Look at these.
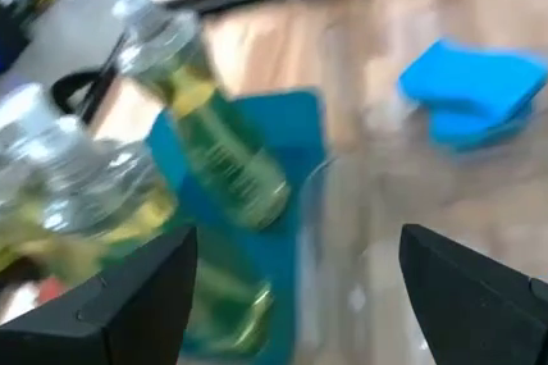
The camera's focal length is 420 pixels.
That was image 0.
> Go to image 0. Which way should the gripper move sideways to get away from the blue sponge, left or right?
left
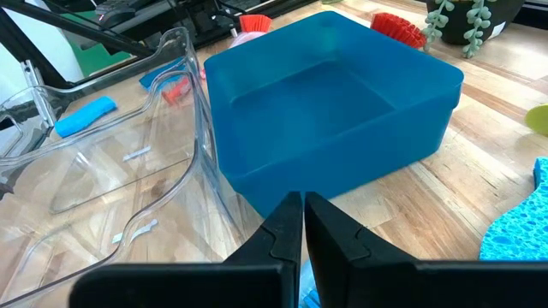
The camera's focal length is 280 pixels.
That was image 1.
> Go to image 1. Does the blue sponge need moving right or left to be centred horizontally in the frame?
left
